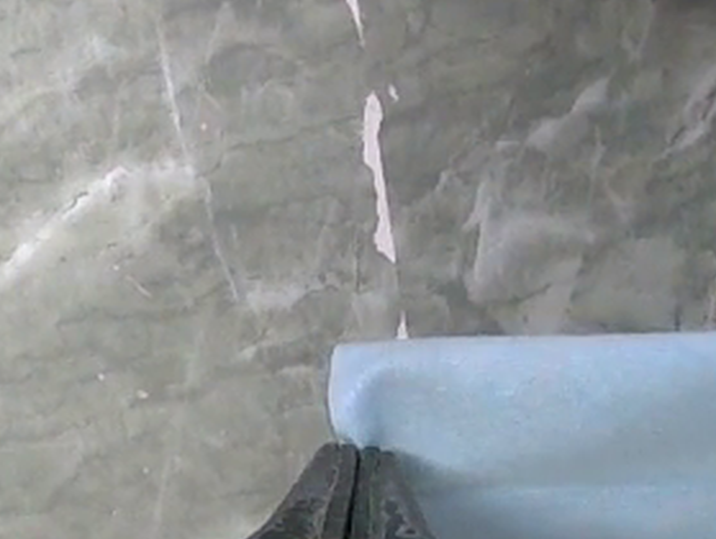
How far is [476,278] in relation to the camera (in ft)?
0.623

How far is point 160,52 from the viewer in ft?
0.624

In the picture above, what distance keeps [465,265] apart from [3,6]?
0.097m

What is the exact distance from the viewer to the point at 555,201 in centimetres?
19.0

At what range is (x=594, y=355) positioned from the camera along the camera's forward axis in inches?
5.79

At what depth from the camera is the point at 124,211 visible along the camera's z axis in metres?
0.190

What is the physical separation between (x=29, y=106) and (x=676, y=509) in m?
0.134

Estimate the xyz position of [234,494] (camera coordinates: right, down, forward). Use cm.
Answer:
(-2.3, 4.3, 19.0)

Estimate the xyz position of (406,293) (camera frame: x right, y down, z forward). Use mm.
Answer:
(9, 5, 190)

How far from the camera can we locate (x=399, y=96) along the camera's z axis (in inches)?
7.48

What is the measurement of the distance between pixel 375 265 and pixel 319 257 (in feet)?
0.035

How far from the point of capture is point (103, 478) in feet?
0.625

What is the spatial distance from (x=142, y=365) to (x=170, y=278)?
0.017 m

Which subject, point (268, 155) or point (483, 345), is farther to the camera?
point (268, 155)

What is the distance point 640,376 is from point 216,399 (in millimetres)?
82

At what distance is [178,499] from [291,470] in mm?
22

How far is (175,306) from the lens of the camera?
0.624ft

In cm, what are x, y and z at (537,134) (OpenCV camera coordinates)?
(3.4, -2.5, 19.0)

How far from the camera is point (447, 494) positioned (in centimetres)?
15.0

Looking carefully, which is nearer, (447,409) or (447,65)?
(447,409)

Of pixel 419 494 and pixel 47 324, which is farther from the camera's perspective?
pixel 47 324
